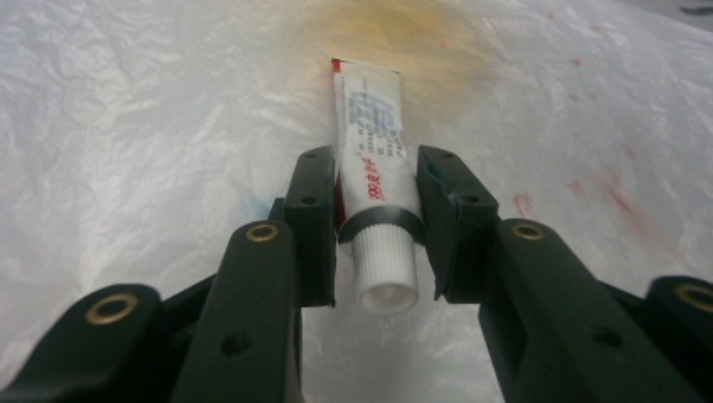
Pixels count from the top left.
Using the wrist camera's axes, express the position of the white cap near 382,245 relative to the tube near 379,222 as left/right, up/down and forward/back distances.
Answer: 1 millimetre right, 6 millimetres down and 4 millimetres back
I'm curious, is the white cap near 382,245 wider than 26 millimetres?
[1] Yes [2] No
Answer: 2
